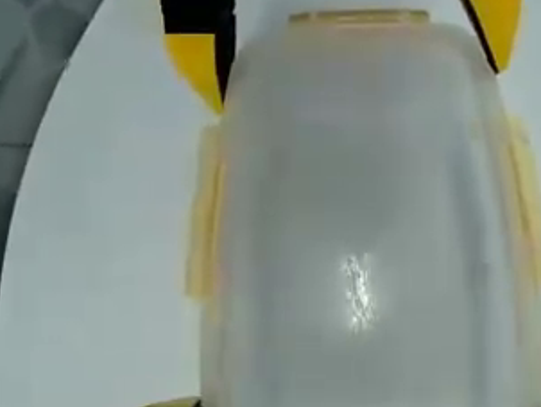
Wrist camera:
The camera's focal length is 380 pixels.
point x=95, y=208 depth estimate: 23.4 centimetres
point x=452, y=329 depth estimate: 12.6 centimetres
point x=472, y=332 depth estimate: 12.4 centimetres
point x=416, y=336 depth estimate: 12.9 centimetres
point x=441, y=79 depth estimate: 15.8 centimetres
point x=83, y=316 depth estimate: 20.7 centimetres
distance between point x=95, y=208 and point x=452, y=329: 21.9 centimetres
point x=49, y=162 depth value: 26.5 centimetres
